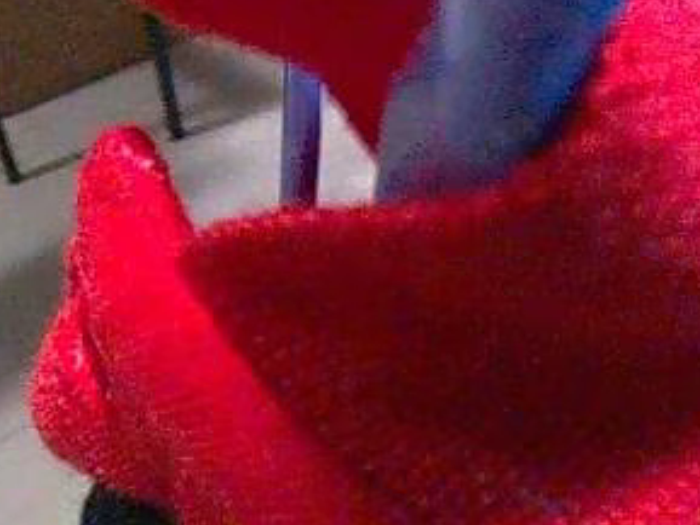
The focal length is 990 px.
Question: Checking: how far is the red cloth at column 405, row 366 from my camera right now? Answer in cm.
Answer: 5.5 centimeters.

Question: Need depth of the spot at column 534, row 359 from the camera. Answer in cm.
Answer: 5.4 centimeters.

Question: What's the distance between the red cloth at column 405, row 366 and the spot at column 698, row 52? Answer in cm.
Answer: 2.2 centimeters.

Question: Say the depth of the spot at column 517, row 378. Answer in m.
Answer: 0.055 meters.

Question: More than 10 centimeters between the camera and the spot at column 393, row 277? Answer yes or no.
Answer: No.

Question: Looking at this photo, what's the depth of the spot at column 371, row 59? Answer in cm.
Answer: 6.4 centimeters.

